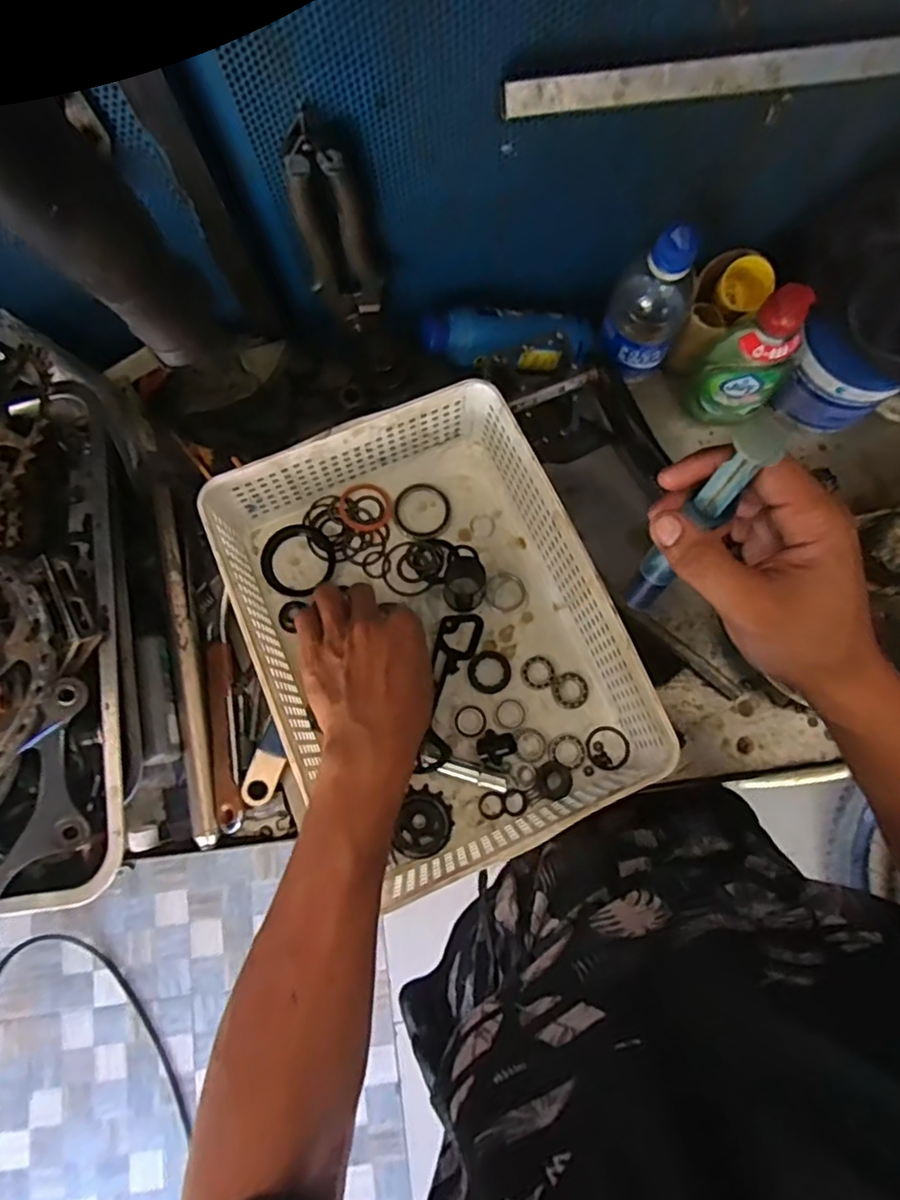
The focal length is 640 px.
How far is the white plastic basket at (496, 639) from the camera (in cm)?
49.4
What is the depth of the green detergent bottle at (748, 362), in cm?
52.5
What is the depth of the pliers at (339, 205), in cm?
45.2
